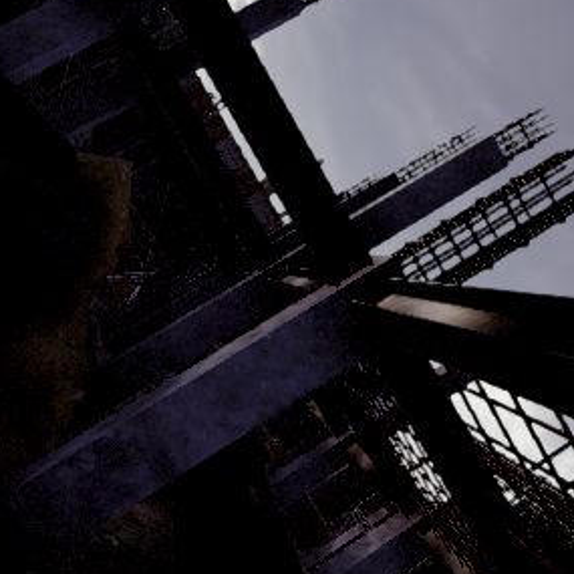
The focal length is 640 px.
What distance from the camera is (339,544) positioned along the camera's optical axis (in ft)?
69.8

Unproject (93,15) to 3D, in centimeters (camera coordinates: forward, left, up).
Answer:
(964, 284, 400)

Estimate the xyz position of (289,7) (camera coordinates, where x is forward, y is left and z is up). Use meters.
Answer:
(15.09, -0.08, 6.50)

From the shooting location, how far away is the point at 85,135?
111 ft

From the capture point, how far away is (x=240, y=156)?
42.0 m

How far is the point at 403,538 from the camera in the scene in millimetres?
10846

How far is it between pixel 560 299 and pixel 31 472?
4.31 meters

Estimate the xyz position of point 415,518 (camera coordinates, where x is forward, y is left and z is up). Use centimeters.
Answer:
(1098, -224, -400)

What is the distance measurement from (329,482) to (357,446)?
1132 centimetres

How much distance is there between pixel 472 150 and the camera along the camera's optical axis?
10721mm

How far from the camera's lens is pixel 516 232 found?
6094 mm

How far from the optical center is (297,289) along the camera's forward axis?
7741 mm

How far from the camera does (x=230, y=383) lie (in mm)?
5195

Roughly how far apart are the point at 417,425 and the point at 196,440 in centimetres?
193

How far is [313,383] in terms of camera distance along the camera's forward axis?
17.4 feet
